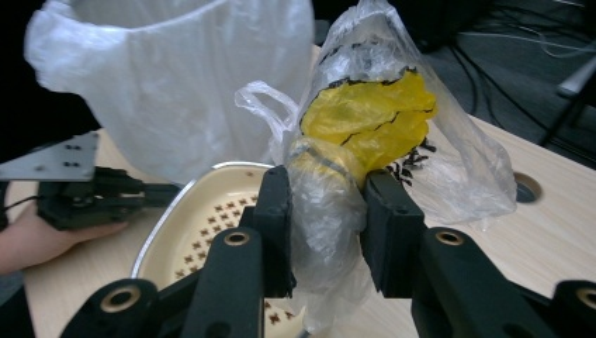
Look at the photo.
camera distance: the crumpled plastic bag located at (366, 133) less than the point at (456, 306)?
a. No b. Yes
a.
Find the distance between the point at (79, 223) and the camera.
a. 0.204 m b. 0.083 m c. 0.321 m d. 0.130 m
c.
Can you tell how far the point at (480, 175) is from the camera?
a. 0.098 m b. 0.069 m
a.
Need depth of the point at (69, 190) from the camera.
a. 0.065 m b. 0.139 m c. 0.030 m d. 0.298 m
d.
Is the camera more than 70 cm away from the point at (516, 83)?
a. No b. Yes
b.
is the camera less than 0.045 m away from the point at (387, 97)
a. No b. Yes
a.
